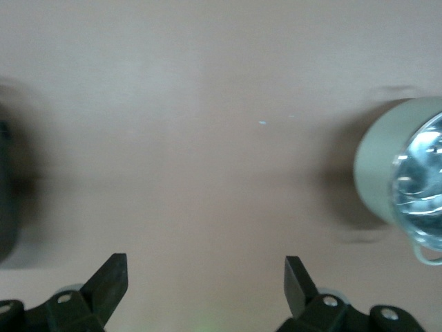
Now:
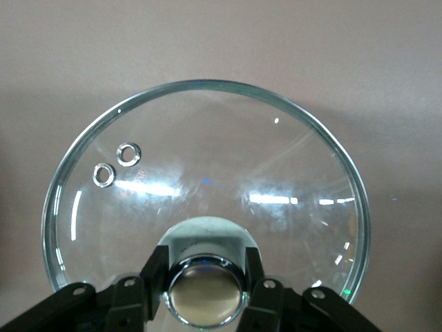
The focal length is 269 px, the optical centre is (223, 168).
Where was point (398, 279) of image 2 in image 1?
[302, 168]
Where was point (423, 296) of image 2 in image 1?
[319, 176]
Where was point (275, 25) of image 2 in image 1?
[208, 20]
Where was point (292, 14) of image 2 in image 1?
[217, 13]
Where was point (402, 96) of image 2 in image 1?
[285, 54]
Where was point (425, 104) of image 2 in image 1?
[298, 57]
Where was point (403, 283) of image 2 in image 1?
[306, 169]
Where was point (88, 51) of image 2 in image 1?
[100, 45]
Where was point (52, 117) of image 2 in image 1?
[80, 87]
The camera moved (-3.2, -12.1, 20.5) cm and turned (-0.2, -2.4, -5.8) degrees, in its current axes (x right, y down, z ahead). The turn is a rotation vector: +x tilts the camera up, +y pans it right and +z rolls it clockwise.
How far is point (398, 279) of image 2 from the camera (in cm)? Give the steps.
Match in image 1: (302, 168)
Lens distortion: small
Corrected for the turn = (302, 168) rotated by (0.2, 2.4, 5.8) degrees = (314, 176)
Shift in y = 176 - 279 = -103 px
Pixels from centre = 176 - 168 = 8 px
Depth = (focal length * move down - pixels from centre * move ahead) / shift = (269 * (-12.1) - 8 * 20.5) / (-103) = (-3254.9 - 164) / (-103) = -3418.9 / (-103) = 33.2 cm
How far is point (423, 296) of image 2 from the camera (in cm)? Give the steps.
Match in image 1: (319, 176)
Lens distortion: small
Corrected for the turn = (319, 176) rotated by (0.2, 2.4, 5.8) degrees = (331, 186)
Shift in y = 186 - 296 = -110 px
Pixels from centre = 186 - 168 = 18 px
Depth = (focal length * move down - pixels from centre * move ahead) / shift = (269 * (-12.1) - 18 * 20.5) / (-110) = (-3254.9 - 369) / (-110) = -3623.9 / (-110) = 32.9 cm
